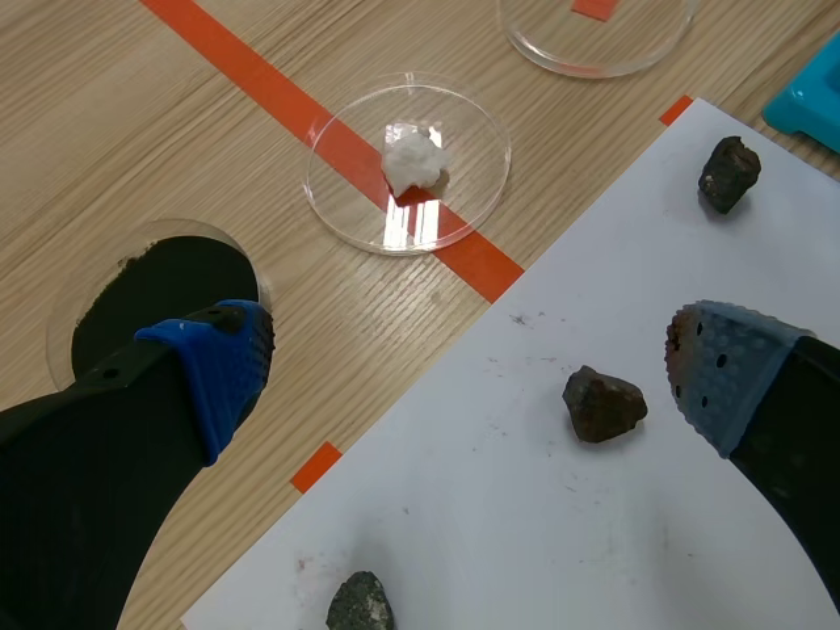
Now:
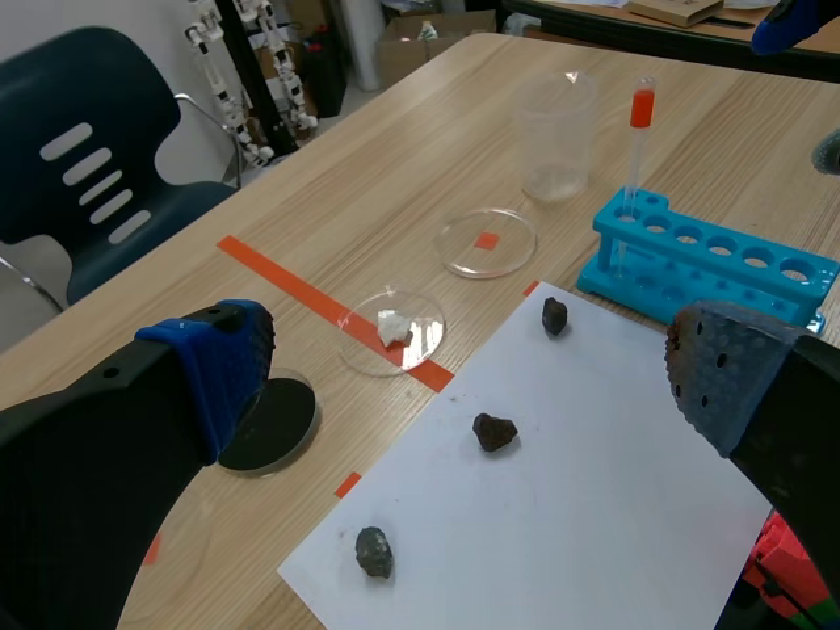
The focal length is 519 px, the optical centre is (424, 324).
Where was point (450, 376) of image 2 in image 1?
[516, 271]
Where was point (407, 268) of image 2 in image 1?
[442, 41]
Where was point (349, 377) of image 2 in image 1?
[326, 250]
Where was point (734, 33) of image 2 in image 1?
out of view
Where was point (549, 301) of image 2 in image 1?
[731, 144]
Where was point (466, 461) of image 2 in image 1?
[542, 450]
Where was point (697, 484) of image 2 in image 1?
out of view
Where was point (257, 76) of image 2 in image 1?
out of view
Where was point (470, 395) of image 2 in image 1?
[552, 316]
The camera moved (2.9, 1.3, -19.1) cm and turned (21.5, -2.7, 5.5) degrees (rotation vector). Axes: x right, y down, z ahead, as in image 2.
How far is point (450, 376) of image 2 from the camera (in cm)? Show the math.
Same point in image 1: (516, 271)
Lens distortion: small
Without the rotation = (516, 271) rotated by (-21.5, 2.7, -5.5) degrees = (549, 459)
Parallax in x = 549 - 450 = 99 px
Pixels from centre = 549 - 424 = 125 px
Depth = (focal length · move right - pixels from centre · move ahead) / parallax = (519 · 2.9 - 125 · (-19.1)) / 99 = (1505.1 - (-2387.5)) / 99 = 3892.6 / 99 = 39.3 cm
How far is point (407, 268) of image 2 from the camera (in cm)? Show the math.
Same point in image 1: (442, 41)
Lens distortion: small
Without the rotation = (442, 41) rotated by (-21.5, 2.7, -5.5) degrees = (448, 257)
Parallax in x = 448 - 407 = 41 px
Pixels from centre = 448 - 424 = 24 px
Depth = (focal length · move right - pixels from centre · move ahead) / parallax = (519 · 2.9 - 24 · (-19.1)) / 41 = (1505.1 - (-458.4)) / 41 = 1963.5 / 41 = 47.9 cm
